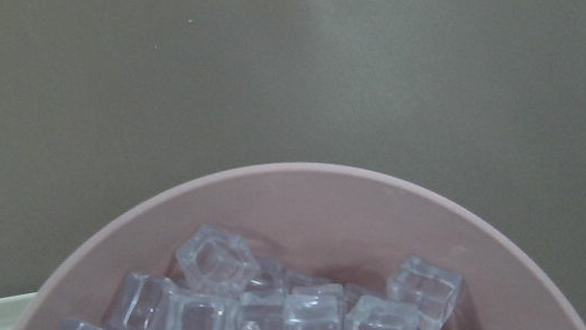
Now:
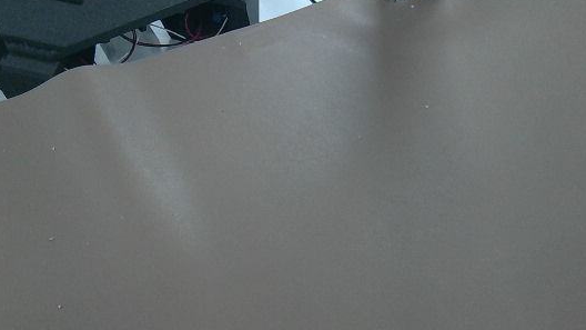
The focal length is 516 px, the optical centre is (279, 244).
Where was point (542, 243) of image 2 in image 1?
out of view
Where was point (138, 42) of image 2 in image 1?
out of view
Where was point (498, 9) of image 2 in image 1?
out of view
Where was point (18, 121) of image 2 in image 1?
out of view
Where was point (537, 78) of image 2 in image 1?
out of view
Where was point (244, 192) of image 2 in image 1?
out of view
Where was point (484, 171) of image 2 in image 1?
out of view
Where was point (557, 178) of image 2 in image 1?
out of view
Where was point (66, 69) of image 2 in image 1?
out of view
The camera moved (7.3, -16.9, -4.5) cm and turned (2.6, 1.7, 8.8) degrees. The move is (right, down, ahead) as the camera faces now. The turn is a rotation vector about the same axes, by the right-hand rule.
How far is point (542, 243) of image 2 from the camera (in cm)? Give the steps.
In image 1: out of view, so can't triangulate
Estimated depth: about 42.2 cm
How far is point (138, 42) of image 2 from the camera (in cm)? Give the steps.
In image 1: out of view, so can't triangulate
Estimated depth: about 57.0 cm
